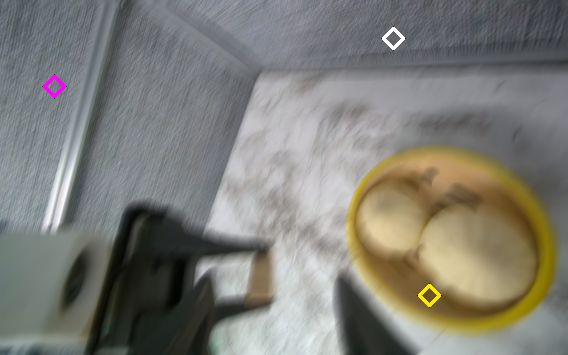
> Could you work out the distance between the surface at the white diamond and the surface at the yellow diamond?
34.4 cm
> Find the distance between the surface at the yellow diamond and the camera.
21.7 cm
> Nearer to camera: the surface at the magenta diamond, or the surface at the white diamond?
the surface at the white diamond
